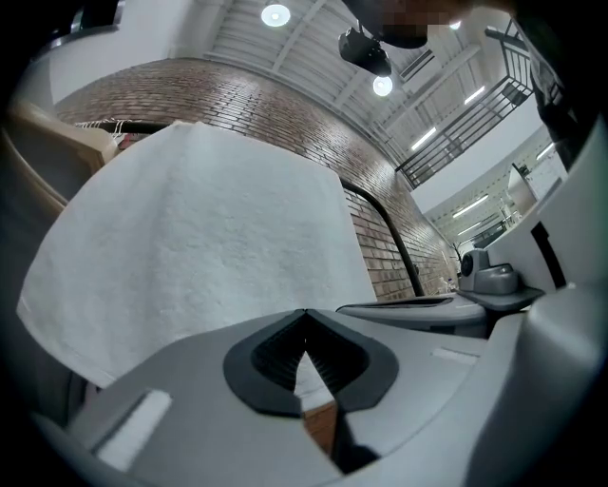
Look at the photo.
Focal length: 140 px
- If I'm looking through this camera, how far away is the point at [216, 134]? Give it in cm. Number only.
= 20.1
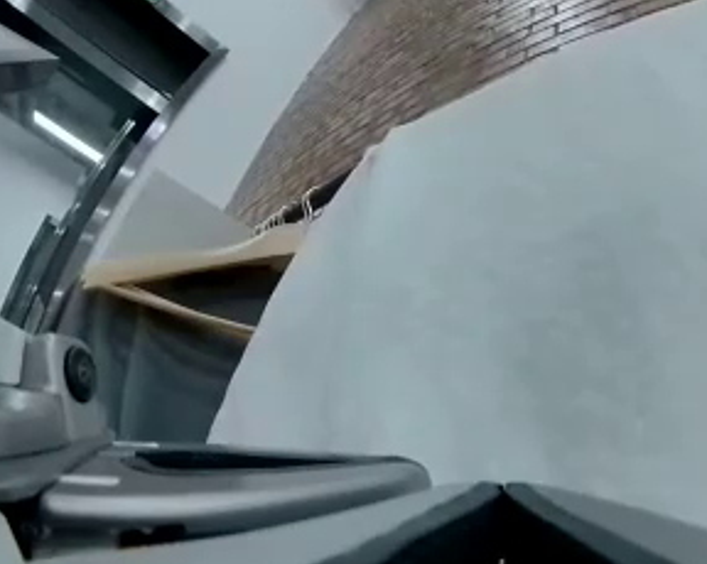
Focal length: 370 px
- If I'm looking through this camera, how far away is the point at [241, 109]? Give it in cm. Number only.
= 281.7
